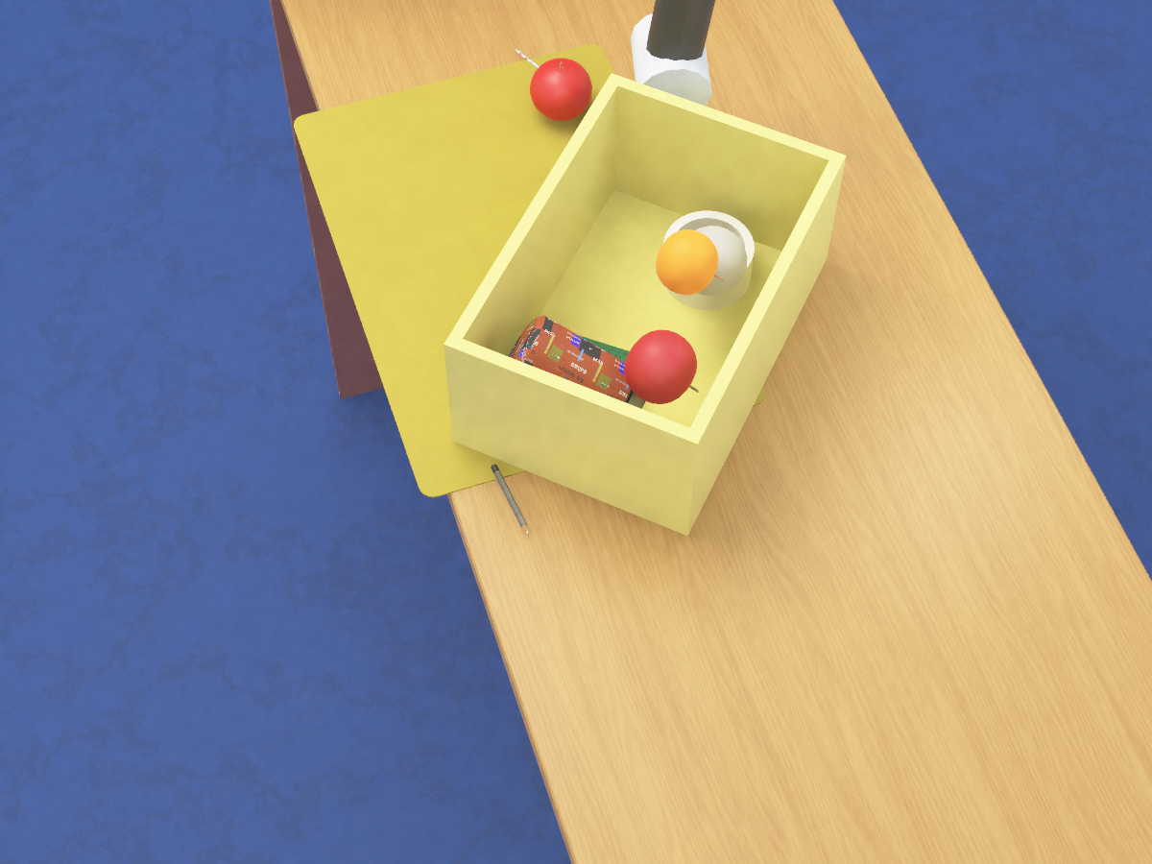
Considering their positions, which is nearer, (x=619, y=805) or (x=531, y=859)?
(x=619, y=805)

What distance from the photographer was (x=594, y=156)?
201.1 cm

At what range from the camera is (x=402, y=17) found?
7.480ft

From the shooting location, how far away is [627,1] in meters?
2.30

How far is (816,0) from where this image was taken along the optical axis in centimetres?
229.9

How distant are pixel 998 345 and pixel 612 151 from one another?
0.46m

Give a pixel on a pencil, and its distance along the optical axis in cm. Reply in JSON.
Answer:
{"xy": [509, 497], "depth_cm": 191.7}

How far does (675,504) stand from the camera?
1863mm

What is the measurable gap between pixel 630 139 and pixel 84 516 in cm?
129.3

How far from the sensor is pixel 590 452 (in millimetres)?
1856

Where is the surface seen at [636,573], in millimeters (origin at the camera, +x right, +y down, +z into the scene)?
(58, 138, 1881)

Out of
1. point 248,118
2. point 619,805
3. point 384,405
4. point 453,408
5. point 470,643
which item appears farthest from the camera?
point 248,118

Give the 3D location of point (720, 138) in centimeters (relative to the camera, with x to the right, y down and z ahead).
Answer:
(14.9, -30.2, 198.8)

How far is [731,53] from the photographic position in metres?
2.25

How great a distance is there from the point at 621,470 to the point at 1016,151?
5.747 feet

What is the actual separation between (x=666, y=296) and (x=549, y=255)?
0.473 ft

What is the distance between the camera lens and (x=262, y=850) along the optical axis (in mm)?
2674

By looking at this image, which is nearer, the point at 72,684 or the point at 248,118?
the point at 72,684
